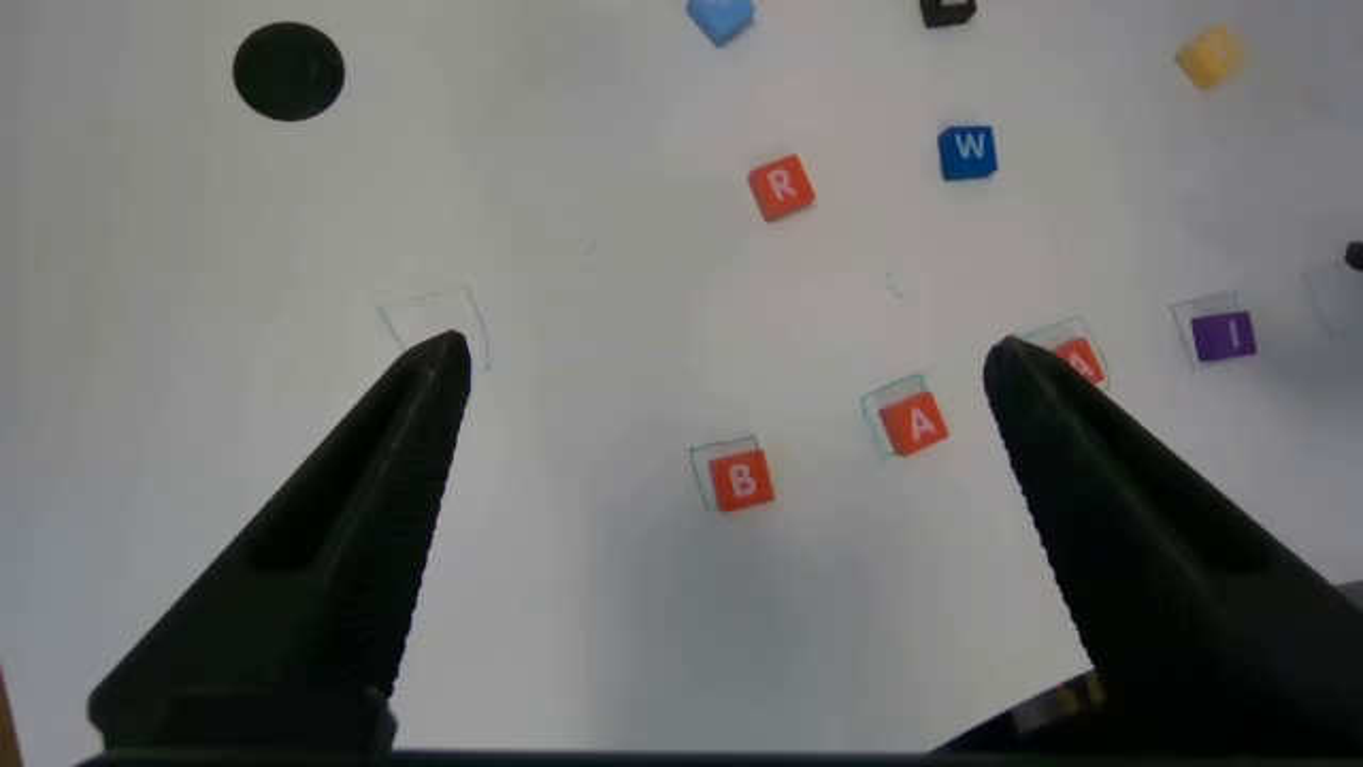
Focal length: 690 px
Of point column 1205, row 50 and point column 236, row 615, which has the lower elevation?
Point column 1205, row 50.
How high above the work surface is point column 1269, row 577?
Approx. 0.324 metres.
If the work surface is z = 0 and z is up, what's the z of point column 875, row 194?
Approx. 0.000 metres.
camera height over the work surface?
Approx. 0.390 metres.
